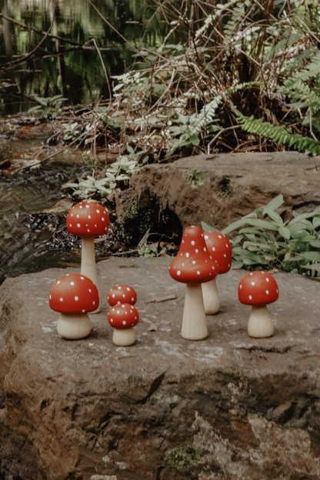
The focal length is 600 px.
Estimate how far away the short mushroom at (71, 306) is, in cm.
284.4
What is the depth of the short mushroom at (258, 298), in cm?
289.1
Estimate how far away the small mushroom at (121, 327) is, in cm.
280.3
